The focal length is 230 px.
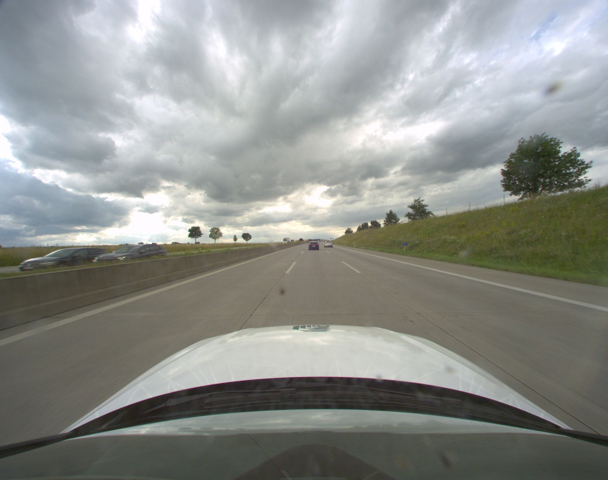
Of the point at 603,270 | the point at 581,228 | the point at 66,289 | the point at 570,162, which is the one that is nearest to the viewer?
the point at 66,289

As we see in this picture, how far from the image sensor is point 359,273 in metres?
10.3

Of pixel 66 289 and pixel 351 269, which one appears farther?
pixel 351 269

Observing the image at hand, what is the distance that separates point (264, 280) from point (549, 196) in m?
26.0

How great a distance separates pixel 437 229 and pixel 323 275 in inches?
1067

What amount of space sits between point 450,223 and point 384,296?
27.1 m

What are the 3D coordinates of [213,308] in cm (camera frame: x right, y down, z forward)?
(-216, 157, 517)

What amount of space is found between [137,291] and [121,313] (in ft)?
8.60

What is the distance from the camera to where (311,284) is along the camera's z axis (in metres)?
7.94

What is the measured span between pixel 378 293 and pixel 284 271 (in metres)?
5.94

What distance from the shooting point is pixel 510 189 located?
27084 mm

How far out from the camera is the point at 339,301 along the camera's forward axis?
5.59 m

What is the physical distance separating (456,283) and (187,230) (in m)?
78.7

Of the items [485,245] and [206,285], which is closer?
[206,285]

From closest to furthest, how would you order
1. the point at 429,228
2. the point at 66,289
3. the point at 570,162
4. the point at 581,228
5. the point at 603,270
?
the point at 66,289, the point at 603,270, the point at 581,228, the point at 570,162, the point at 429,228

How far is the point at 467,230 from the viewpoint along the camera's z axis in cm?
2406

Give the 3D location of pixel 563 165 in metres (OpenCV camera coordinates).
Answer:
(25.62, -7.25, 22.88)

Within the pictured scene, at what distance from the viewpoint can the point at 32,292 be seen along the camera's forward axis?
466 cm

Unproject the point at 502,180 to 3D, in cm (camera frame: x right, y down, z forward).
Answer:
(2346, -698, 2749)

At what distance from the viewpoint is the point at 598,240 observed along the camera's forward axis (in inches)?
450

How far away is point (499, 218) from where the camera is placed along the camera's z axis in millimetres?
20925

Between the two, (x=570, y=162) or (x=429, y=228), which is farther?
(x=429, y=228)

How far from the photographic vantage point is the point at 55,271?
5892mm
